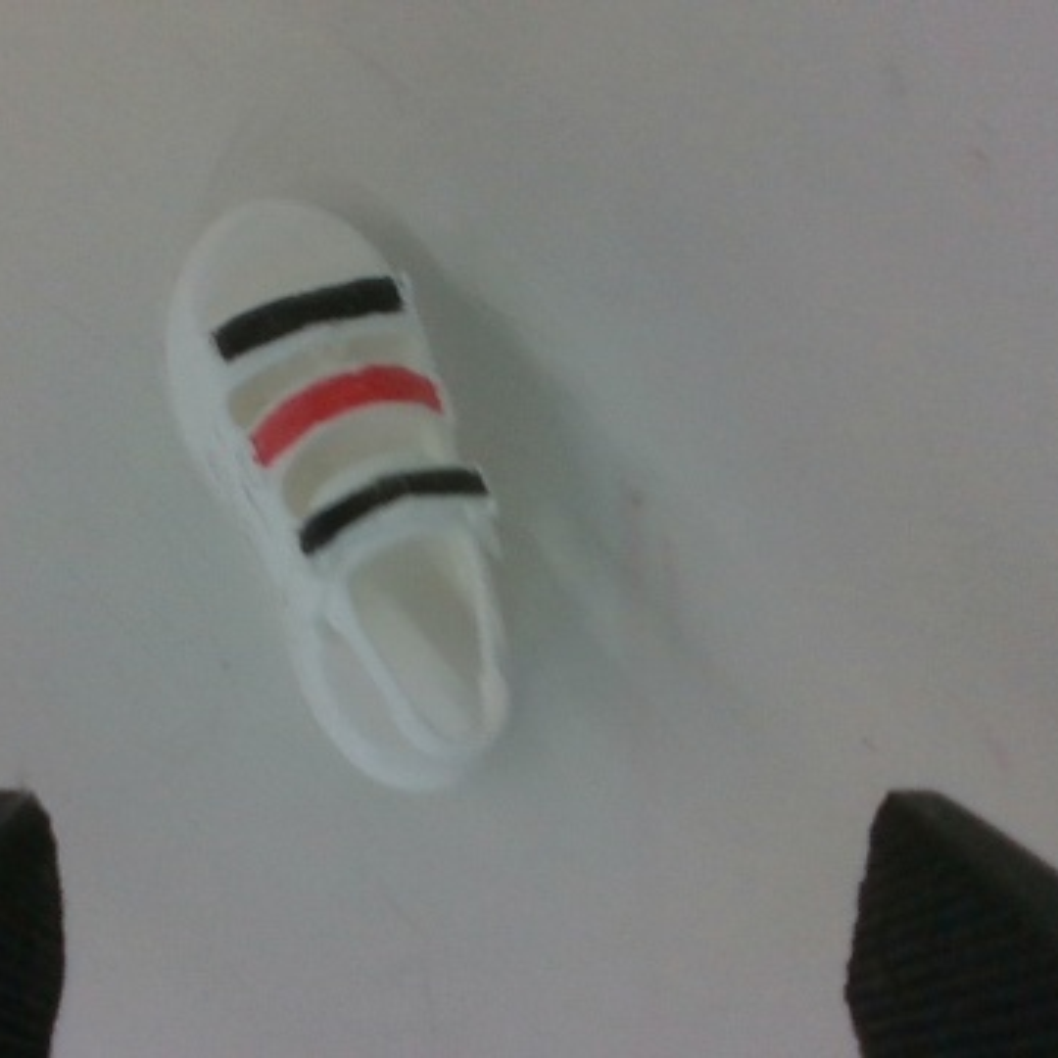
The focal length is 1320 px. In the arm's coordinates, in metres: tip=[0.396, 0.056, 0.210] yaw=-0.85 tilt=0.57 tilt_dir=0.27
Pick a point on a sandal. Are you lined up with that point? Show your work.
Sandal: at (310, 395)
Spot straight below the gripper: (203, 809)
Offset right in the image: about 0.013 m
Offset up in the image: about 0.082 m
Image right, in the arm's axes = (cos(yaw), sin(yaw)) = (cos(-0.85), sin(-0.85)) = (0.660, -0.751)
Image up, in the arm's axes = (-sin(yaw), cos(yaw)) = (0.751, 0.660)
Move = offset right * image right + offset up * image up = 0.013 * (0.660, -0.751) + 0.082 * (0.751, 0.660) = (0.070, 0.044) m
Target = tip + move = (0.396, 0.056) + (0.070, 0.044) = (0.466, 0.100) m
Distance to move = sqrt(0.070^2 + 0.044^2) = 0.083 m
Lined up (within 0.02 m)? 0.083 >= 0.02, so no
